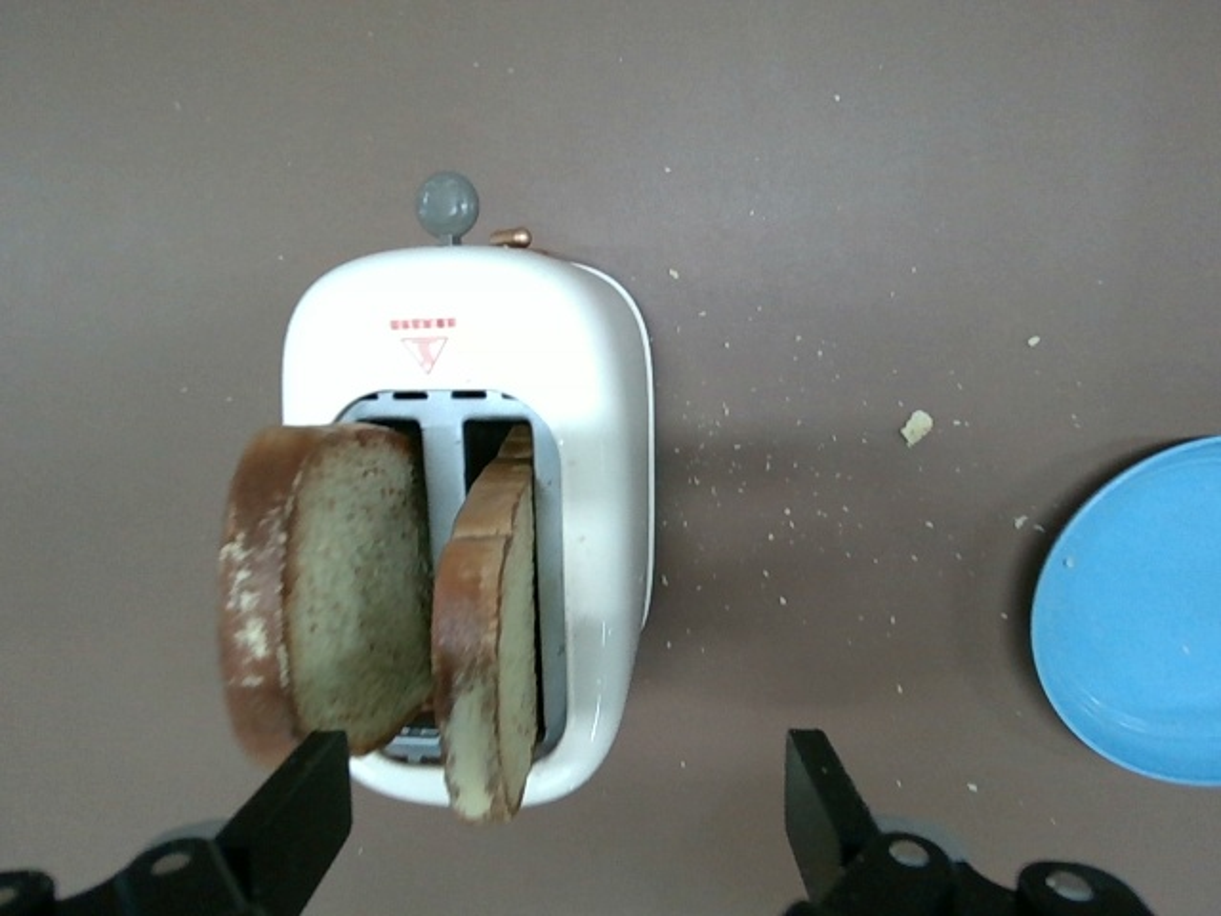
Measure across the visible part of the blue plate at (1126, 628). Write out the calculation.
Actual span ≈ 16.9 cm
Edges: (1126, 472), (1126, 766)
Apparent span = 766 − 472 = 294 px
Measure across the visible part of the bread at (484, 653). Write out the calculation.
Actual span ≈ 11.0 cm
Edges: (480, 475), (488, 822)
Apparent span = √((488 − 480)² + (822 − 475)²) = 347 px
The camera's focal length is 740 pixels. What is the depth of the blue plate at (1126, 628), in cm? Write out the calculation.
Depth = focal length × actual span / apparent span = 740 × 16.9 / 294 = 42.5 cm
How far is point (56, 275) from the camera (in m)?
0.440
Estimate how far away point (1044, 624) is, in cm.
41.4
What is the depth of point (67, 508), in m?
0.470
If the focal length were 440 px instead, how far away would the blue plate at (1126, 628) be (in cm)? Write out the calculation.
Depth = focal length × actual span / apparent span = 440 × 16.9 / 294 = 25.3 cm
